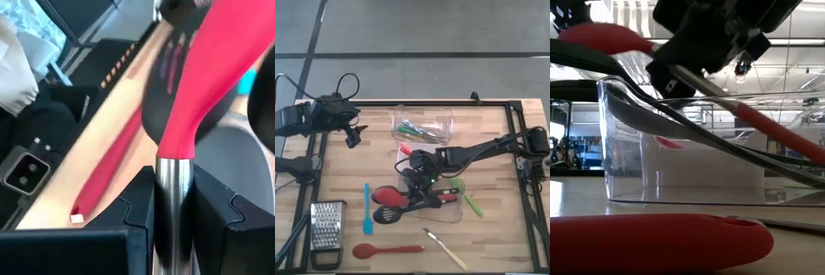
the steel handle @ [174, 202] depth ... 3.2 inches
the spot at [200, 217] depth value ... 3.1 inches
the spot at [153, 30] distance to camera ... 16.0 inches
